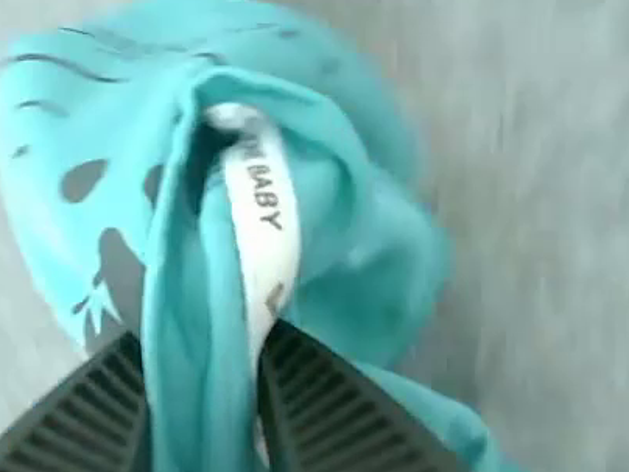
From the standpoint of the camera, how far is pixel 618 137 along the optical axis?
0.313 m

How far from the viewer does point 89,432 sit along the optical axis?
0.313 ft

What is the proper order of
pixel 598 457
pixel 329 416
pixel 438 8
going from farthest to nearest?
pixel 438 8
pixel 598 457
pixel 329 416

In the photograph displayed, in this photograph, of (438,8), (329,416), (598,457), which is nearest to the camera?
(329,416)

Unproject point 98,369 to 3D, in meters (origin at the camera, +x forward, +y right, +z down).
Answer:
(0.107, -0.033, 0.021)

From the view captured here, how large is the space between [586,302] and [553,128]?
3.01 inches

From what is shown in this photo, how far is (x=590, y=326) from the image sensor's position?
30.7 centimetres

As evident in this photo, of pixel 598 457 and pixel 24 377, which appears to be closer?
pixel 598 457

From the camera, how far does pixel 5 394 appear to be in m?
0.361

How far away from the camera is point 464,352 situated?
0.316 m

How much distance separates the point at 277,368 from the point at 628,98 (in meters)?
0.256

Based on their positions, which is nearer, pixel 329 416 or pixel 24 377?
pixel 329 416

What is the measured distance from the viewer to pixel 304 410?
104mm

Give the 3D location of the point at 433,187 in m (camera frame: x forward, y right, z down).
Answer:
(0.327, 0.054, -0.022)

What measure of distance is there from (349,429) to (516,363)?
0.749 feet

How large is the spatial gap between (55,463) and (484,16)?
0.296m

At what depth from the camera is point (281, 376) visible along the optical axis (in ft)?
0.370

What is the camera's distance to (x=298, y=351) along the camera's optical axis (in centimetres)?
11.9

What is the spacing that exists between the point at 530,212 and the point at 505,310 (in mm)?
44

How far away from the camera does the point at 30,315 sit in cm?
36.4

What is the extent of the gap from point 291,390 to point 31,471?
0.128 feet

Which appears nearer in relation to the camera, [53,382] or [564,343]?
[564,343]

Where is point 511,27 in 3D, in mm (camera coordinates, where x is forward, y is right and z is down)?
(327, 90, -96)
